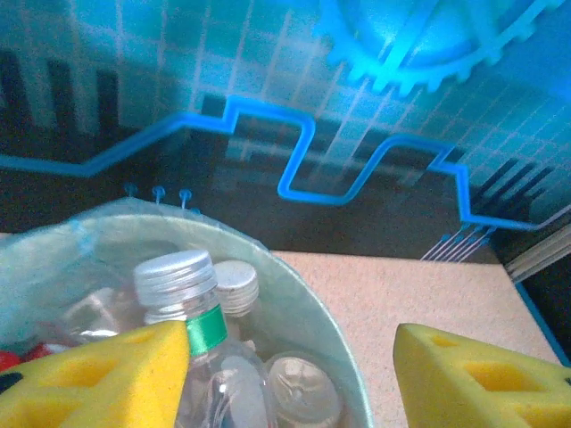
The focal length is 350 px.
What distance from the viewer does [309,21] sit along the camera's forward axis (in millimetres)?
340

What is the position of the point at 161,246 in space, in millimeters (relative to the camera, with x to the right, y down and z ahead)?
(-97, 26, 271)

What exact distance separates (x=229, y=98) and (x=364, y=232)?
1.210 feet

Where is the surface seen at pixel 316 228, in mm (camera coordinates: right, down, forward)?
(54, 27, 614)

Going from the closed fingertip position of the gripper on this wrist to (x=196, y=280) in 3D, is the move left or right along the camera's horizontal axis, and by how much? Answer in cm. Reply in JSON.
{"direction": "left", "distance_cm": 4.6}

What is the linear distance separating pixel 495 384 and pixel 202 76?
372mm

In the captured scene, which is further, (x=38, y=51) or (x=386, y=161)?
(x=386, y=161)

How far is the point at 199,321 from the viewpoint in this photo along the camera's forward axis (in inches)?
6.72

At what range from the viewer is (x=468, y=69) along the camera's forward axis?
1.345ft

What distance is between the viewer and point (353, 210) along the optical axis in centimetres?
59.1

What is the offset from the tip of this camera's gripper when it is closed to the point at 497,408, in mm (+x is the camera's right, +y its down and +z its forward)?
(32, -4, -39)

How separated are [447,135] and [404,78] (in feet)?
0.426

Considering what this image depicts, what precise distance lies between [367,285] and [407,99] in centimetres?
36.9

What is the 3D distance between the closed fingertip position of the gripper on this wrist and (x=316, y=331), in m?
0.163

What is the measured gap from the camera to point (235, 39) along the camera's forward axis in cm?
34.3

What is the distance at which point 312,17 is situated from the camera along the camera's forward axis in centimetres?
33.8

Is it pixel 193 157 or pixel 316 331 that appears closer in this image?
pixel 316 331

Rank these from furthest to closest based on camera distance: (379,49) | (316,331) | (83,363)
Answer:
(379,49) → (316,331) → (83,363)

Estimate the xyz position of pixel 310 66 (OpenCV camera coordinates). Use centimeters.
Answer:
(2.7, -16.0, 37.7)

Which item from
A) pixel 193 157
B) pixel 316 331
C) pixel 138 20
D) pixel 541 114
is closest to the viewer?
pixel 316 331

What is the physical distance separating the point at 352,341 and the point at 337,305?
0.067m

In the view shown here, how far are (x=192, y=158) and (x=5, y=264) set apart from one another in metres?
0.270

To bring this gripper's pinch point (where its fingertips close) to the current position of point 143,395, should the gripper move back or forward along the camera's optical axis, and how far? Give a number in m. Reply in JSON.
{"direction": "back", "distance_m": 0.026}

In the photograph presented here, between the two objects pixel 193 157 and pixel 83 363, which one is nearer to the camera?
pixel 83 363

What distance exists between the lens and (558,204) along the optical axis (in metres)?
0.672

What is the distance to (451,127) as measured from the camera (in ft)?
1.563

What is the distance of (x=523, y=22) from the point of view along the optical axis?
0.373 m
